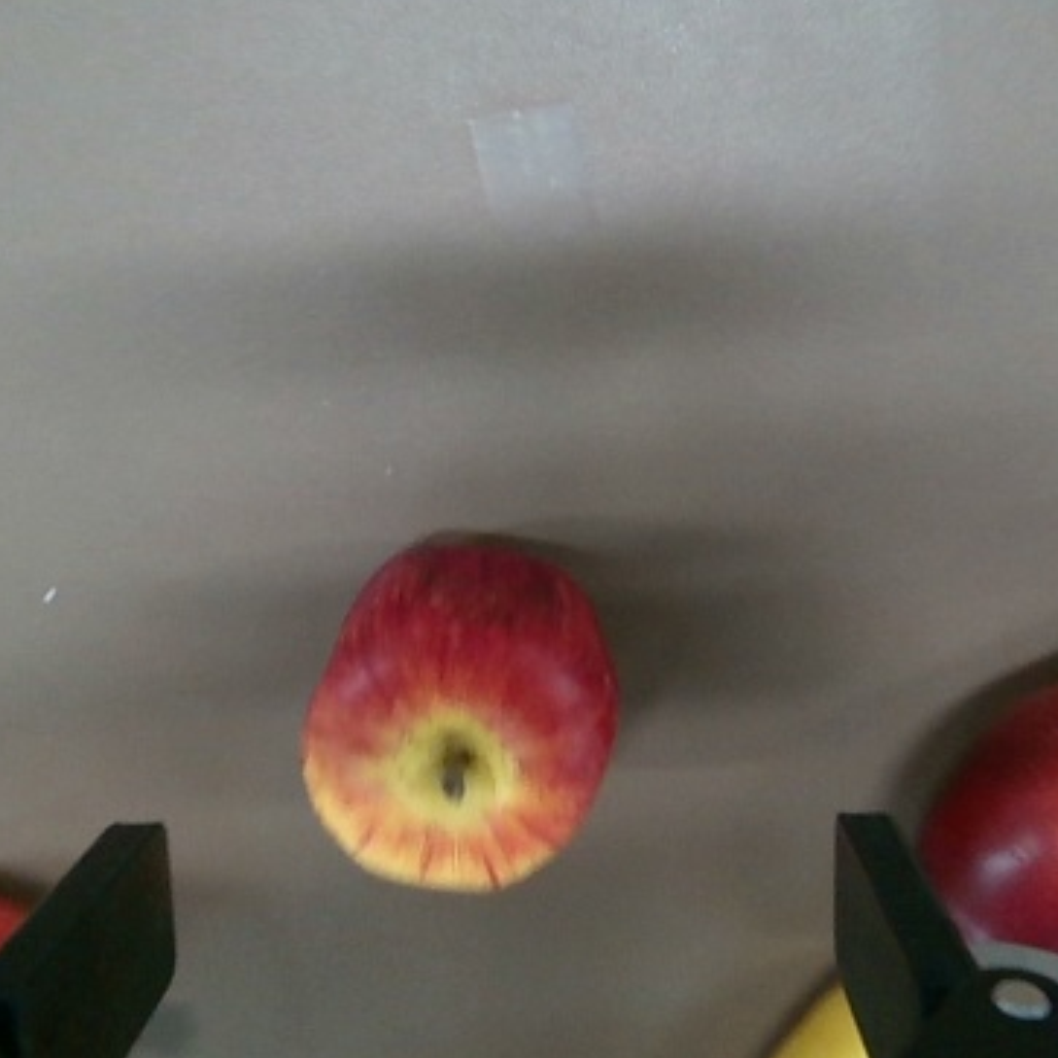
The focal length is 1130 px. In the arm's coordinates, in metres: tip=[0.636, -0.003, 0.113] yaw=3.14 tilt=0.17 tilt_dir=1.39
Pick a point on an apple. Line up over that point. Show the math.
Apple: pixel (461, 709)
Where the gripper would land: (540, 628)
Gap right in the picture ≈ -0.016 m
Gap up in the picture ≈ -0.012 m
Picture right, in the arm's axes = (cos(yaw), sin(yaw)) = (cos(3.14), sin(3.14)) = (-1.000, 0.002)
Picture up, in the arm's axes = (-sin(yaw), cos(yaw)) = (-0.002, -1.000)
Move = gap right × picture right + gap up × picture up = -0.016 × (-1.000, 0.002) + (-0.012) × (-0.002, -1.000) = (0.016, 0.012) m
Target = tip + move = (0.636, -0.003) + (0.016, 0.012) = (0.652, 0.009) m
Length of the move = √(0.016² + 0.012²) = 0.02000 m
Already lined up (within 0.02 m)? 0.02000 ≥ 0.02, so no
